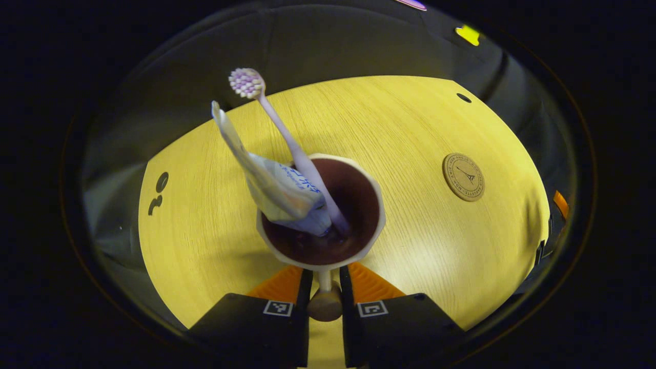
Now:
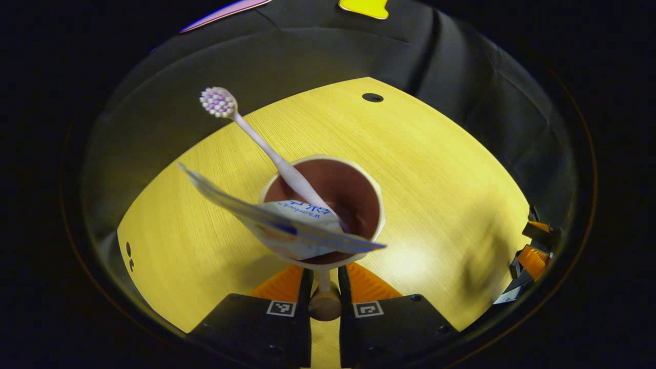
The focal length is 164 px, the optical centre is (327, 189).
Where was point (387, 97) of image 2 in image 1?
[473, 101]
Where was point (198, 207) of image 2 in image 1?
[351, 128]
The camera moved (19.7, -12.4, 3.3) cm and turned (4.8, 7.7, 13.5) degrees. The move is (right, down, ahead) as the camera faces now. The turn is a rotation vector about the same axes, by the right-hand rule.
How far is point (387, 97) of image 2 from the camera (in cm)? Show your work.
Same point in image 1: (473, 101)
Lens distortion: too large to triangulate
Estimated depth ≈ 33.1 cm
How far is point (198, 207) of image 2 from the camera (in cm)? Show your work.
Same point in image 1: (351, 128)
Lens distortion: too large to triangulate
Estimated depth ≈ 21.1 cm
